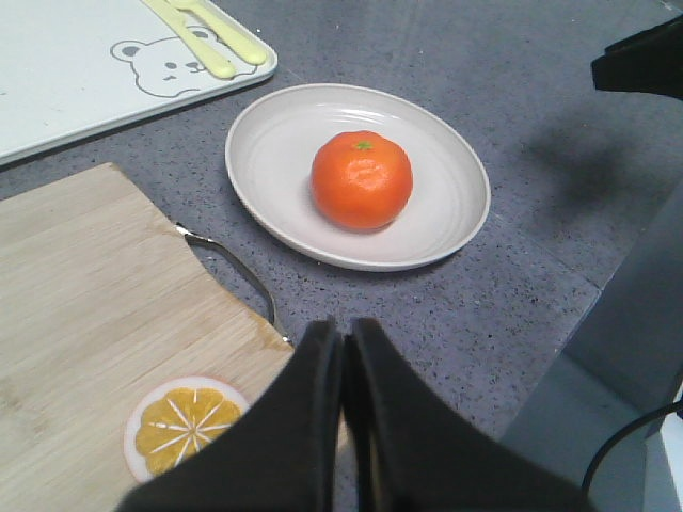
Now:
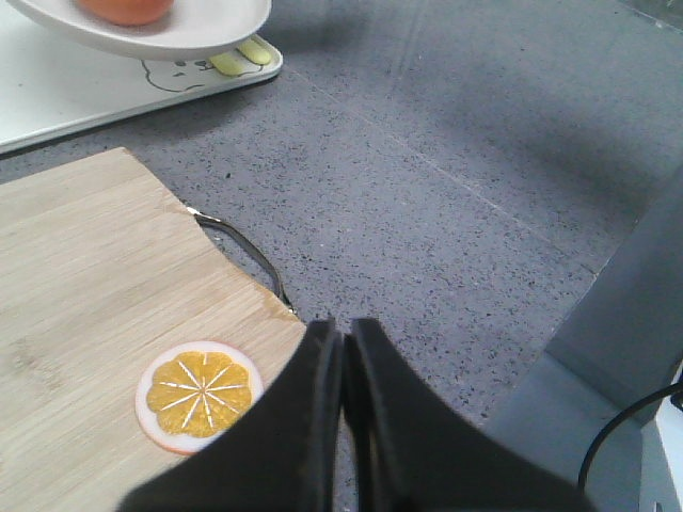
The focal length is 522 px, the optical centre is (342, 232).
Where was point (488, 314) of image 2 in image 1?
[489, 335]
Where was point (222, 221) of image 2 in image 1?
[214, 240]
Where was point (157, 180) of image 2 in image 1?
[146, 198]
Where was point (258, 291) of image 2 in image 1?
[252, 319]
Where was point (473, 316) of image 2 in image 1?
[474, 338]
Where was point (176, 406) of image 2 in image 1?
[166, 449]
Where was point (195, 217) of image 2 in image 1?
[186, 237]
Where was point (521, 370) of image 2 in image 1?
[523, 396]
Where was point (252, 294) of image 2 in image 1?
[245, 323]
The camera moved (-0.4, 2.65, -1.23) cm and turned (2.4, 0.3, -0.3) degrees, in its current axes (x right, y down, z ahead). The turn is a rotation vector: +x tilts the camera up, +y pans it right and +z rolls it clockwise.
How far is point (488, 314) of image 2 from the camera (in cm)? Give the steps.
Match in image 1: (489, 335)
Lens distortion: small
Corrected for the turn = (489, 335) rotated by (-2.4, -0.3, 0.3) degrees = (487, 359)
Disparity in y = 359 - 314 = 45 px
Pixels from centre = 359 - 232 = 127 px
Depth = (focal length * move down - pixels from centre * move ahead) / disparity = (522 * 2.65 - 127 * (-1.23)) / 45 = (1383.3 - (-156.21)) / 45 = 1539.51 / 45 = 34.2 cm
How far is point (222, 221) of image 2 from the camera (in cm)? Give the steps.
Match in image 1: (214, 240)
Lens distortion: small
Corrected for the turn = (214, 240) rotated by (-2.4, -0.3, 0.3) degrees = (211, 261)
Disparity in y = 261 - 221 = 40 px
Pixels from centre = 261 - 232 = 29 px
Depth = (focal length * move down - pixels from centre * move ahead) / disparity = (522 * 2.65 - 29 * (-1.23)) / 40 = (1383.3 - (-35.67)) / 40 = 1418.97 / 40 = 35.5 cm
